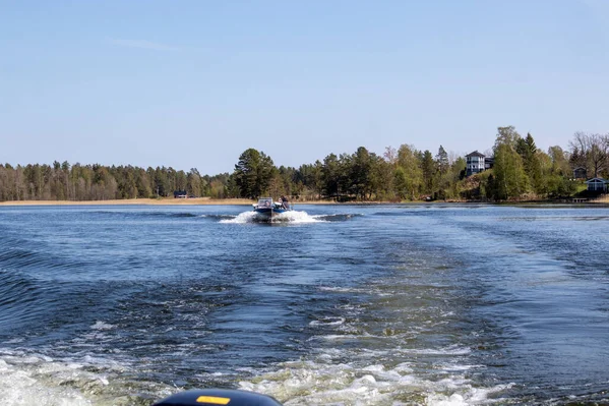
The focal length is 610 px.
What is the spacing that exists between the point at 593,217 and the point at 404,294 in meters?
58.9

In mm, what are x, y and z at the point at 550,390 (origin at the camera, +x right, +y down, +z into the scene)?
(3943, 2999, 9709)

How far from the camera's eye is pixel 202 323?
15.5 metres

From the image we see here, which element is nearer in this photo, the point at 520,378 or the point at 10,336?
the point at 520,378

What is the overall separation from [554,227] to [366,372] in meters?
46.9

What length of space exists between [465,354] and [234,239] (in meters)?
34.3

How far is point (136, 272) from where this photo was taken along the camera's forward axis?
1014 inches

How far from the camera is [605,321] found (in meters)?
14.8

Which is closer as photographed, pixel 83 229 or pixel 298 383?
pixel 298 383

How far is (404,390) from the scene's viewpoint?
32.6 feet

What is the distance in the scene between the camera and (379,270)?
25677mm

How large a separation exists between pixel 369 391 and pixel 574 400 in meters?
3.12

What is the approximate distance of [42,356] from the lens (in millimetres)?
12537

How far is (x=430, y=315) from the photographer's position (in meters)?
16.0

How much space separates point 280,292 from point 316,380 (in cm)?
963

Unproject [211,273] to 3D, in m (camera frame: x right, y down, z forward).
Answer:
(-3.91, 2.96, 25.56)

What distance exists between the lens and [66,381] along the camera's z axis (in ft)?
35.0

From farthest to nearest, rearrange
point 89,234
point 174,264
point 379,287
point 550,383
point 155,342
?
point 89,234
point 174,264
point 379,287
point 155,342
point 550,383

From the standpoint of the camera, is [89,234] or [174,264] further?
[89,234]

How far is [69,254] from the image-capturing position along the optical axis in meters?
33.9

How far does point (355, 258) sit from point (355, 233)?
1942 centimetres

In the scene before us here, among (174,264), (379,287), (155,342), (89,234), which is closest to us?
(155,342)

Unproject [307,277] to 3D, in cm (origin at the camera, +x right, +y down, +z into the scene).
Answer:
(12, 291, 2374)
